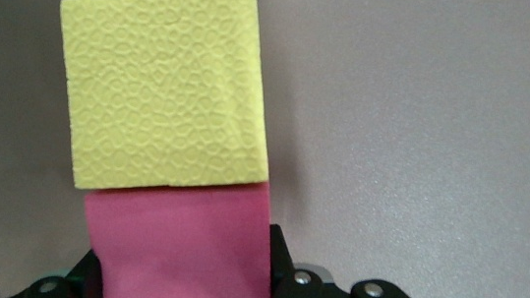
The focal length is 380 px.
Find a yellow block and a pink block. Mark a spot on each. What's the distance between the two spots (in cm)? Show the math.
Yellow block: pixel (162, 62), depth ~ 11.5 cm
Pink block: pixel (184, 253), depth ~ 11.7 cm
Offset across the image ~ 5.9 cm
Depth offset = 11.7 - 11.5 = 0.2 cm
Straight-line distance = sqrt(offset across the image**2 + depth offset**2) = sqrt(5.9**2 + 0.2**2) = 5.9 cm
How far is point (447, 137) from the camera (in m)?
0.16
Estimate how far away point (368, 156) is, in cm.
16.5
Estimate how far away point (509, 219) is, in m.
0.16
